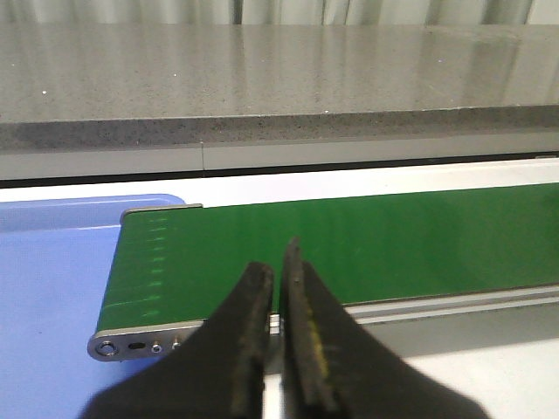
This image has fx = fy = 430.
Who's closer to the camera, the surface at 224,136 or the surface at 184,312? Tell me briefly.
Answer: The surface at 184,312 is nearer the lens.
For my depth test, please say which of the surface at 400,319 and the surface at 326,327 is the farther object. Tell me briefly.
Answer: That would be the surface at 400,319.
Distance, the surface at 451,360 to the surface at 400,319? (in cm) A rough figure will do. Tell me briefly.
Answer: approx 7 cm
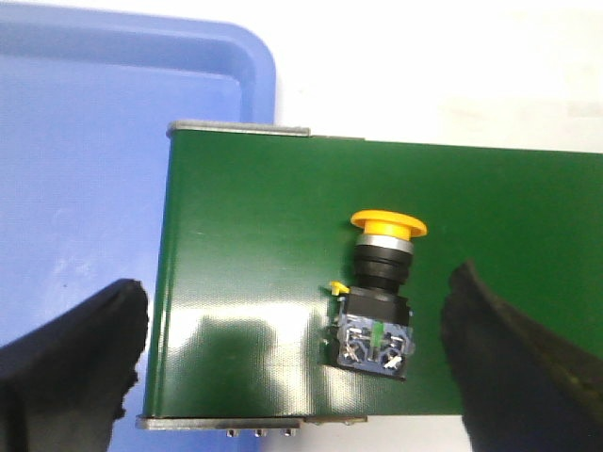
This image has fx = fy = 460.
Who's closer to the camera, the surface at 562,424 or the surface at 568,294? Tell me briefly.
Answer: The surface at 562,424 is nearer the lens.
For my depth test, please say which of the surface at 331,72 and the surface at 582,198 is the farther object. Tell me briefly.
Answer: That would be the surface at 331,72.
Distance, the surface at 228,322 to the surface at 568,294? (in cm) A rough figure will do. Tell me briefly.
Answer: approx 19 cm
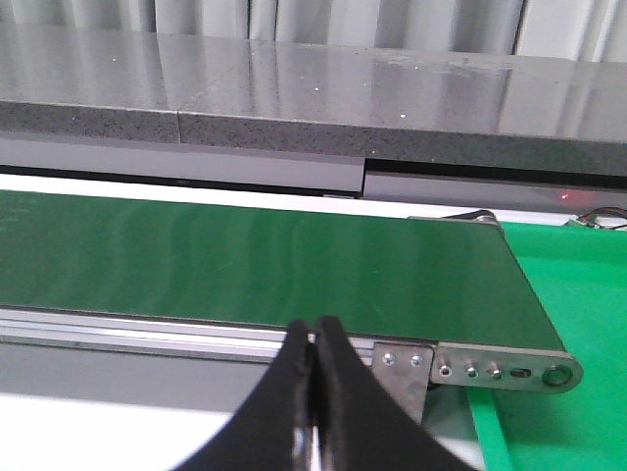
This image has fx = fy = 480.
Who's closer to the camera, the surface at 570,41 or the surface at 365,372? Tell me briefly.
Answer: The surface at 365,372 is nearer the lens.
For my depth test, please say which of the surface at 573,349 and the surface at 366,126 is the farther object. Tell me briefly.
Answer: That would be the surface at 366,126.
Distance, the surface at 366,126 to the surface at 571,29? (in cm) A rough figure will do. Tell me briefly.
Answer: approx 78 cm
